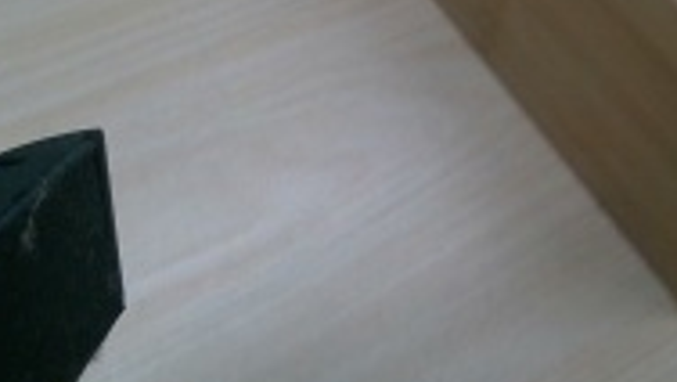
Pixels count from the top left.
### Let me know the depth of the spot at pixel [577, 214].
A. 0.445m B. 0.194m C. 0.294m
B

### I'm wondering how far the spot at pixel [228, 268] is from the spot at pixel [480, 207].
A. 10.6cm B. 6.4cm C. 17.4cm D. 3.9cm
B

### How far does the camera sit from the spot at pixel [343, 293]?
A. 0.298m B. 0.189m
B

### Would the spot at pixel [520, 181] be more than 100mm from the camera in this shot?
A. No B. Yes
B

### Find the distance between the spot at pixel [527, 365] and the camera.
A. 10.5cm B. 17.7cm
B

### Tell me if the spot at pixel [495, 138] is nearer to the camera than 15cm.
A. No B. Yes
A

